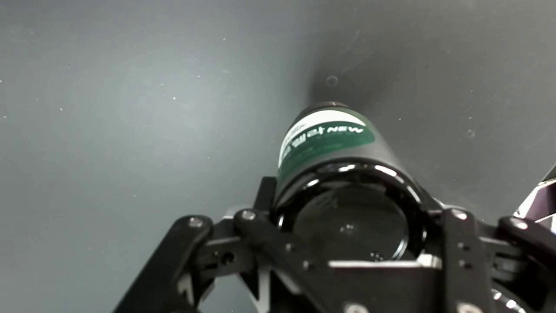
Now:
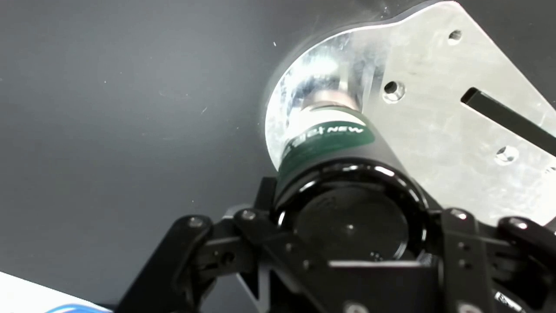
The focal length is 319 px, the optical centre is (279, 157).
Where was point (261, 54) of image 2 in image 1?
hidden
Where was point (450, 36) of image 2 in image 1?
hidden
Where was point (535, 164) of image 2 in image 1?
hidden
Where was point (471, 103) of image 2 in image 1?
hidden
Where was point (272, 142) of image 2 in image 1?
hidden
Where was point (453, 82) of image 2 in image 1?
hidden
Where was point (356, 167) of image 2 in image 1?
moved
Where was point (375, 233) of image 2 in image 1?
moved
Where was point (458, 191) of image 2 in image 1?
hidden
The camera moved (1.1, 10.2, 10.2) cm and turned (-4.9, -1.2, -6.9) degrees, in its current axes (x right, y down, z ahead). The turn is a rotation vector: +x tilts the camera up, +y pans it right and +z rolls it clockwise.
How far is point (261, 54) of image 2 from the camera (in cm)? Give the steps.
Match in image 1: hidden, so can't triangulate
Estimated depth ≈ 23.0 cm
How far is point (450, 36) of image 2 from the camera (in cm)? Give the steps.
Match in image 1: hidden, so can't triangulate
Estimated depth ≈ 19.6 cm
